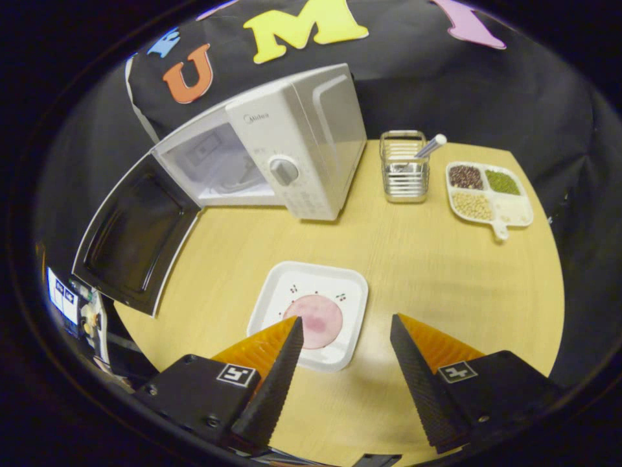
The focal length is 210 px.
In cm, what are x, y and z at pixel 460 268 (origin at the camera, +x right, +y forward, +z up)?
(19.9, 22.2, -5.3)

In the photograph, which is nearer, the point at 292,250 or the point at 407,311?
the point at 407,311

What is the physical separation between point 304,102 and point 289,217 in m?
0.246

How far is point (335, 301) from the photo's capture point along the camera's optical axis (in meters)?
0.255

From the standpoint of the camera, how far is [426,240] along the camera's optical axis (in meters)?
0.268

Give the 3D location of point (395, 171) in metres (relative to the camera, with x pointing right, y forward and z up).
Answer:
(0.136, 0.307, 0.117)

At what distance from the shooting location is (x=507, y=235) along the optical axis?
20.4 cm

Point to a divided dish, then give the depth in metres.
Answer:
(490, 198), 0.247 metres

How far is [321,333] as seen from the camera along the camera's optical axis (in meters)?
0.232

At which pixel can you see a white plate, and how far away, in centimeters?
(343,287), 26.4 centimeters

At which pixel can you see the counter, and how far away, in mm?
(440,272), 231 mm

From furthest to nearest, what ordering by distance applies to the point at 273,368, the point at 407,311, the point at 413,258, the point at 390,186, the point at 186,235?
the point at 186,235 → the point at 390,186 → the point at 413,258 → the point at 407,311 → the point at 273,368

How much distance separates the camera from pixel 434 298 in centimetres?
21.5

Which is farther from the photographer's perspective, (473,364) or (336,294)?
(336,294)

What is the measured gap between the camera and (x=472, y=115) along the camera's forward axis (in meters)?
0.330

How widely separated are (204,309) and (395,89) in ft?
2.313

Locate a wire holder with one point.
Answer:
(404, 168)

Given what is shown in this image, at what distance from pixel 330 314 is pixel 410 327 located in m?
0.149

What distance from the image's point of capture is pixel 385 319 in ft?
0.730

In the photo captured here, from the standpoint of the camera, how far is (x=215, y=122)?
0.785 feet

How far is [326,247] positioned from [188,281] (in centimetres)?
31.7

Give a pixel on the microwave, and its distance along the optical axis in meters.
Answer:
[284,149], 0.225 meters
